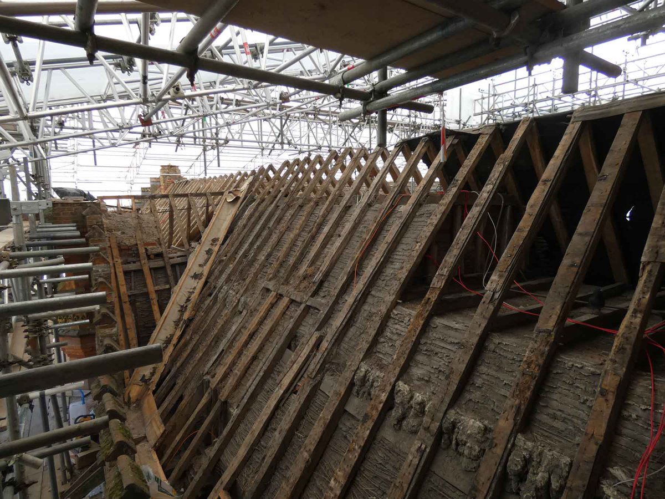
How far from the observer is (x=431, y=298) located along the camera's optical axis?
107 inches

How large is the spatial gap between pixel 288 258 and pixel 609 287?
137 inches

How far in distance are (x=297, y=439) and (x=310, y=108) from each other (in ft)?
41.3

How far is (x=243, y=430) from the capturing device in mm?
3396

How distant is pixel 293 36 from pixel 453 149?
6.27 feet

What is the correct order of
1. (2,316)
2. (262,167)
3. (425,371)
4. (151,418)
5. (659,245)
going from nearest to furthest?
(2,316)
(659,245)
(425,371)
(151,418)
(262,167)

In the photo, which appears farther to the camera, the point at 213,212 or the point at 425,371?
the point at 213,212

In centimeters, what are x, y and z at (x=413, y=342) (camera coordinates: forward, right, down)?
(260, 57, 65)

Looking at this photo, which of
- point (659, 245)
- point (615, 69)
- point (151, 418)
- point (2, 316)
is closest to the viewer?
point (2, 316)

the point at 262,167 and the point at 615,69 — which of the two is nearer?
the point at 615,69

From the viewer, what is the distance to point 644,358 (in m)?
2.09

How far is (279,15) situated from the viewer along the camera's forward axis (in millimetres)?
2281

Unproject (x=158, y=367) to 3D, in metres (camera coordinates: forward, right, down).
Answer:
(5.31, -2.51, 1.69)

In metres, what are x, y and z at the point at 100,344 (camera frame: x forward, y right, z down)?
(5.36, -3.37, 1.38)

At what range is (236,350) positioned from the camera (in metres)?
4.14

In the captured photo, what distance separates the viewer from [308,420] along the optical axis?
2.91 meters

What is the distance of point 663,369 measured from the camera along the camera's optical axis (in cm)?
193

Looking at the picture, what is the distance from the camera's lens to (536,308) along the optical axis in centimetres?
286

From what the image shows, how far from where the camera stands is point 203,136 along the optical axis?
16031 mm

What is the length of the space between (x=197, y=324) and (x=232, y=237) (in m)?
1.76

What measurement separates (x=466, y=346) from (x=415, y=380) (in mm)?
418

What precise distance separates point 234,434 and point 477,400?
236 cm
